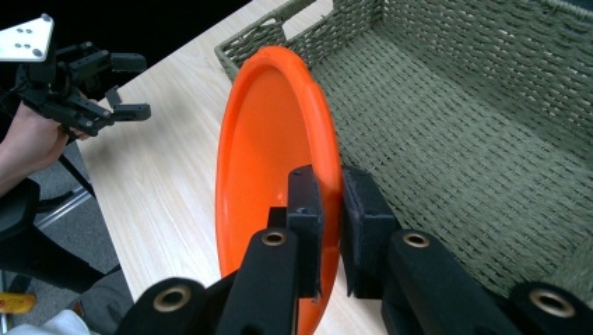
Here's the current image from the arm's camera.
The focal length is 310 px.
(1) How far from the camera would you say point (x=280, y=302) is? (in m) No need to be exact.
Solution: around 0.05m
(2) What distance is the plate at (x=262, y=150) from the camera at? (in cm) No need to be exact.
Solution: around 21cm
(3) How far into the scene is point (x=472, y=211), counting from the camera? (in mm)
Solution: around 314mm
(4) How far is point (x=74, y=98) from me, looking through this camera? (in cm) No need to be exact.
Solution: around 35cm
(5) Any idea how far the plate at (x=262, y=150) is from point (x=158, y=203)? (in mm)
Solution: around 266mm
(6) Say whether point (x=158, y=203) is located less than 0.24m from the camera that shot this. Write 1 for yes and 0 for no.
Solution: 0
